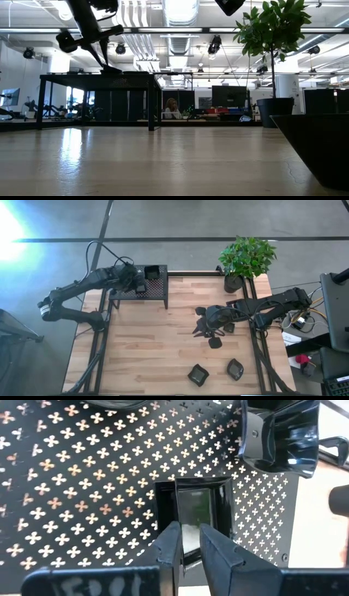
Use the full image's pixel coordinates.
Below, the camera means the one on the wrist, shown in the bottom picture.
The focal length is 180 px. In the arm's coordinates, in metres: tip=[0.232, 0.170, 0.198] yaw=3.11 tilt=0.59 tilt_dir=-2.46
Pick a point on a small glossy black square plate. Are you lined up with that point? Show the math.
Small glossy black square plate: pixel (192, 517)
Spot straight below the gripper: (168, 524)
Gap right in the picture ≈ 0.021 m
Gap up in the picture ≈ 0.005 m
Picture right, in the arm's axes = (cos(yaw), sin(yaw)) = (cos(3.11), sin(3.11)) = (-1.000, 0.032)
Picture up, in the arm's axes = (-sin(yaw), cos(yaw)) = (-0.032, -1.000)
Move = gap right × picture right + gap up × picture up = 0.021 × (-1.000, 0.032) + 0.005 × (-0.032, -1.000) = (-0.021, -0.004) m
New position = tip + move = (0.232, 0.170) + (-0.021, -0.004) = (0.211, 0.166) m
Distance to move = √((-0.021)² + (-0.004)²) = 0.021 m
Lined up (within 0.02 m)? 0.021 ≥ 0.02, so no
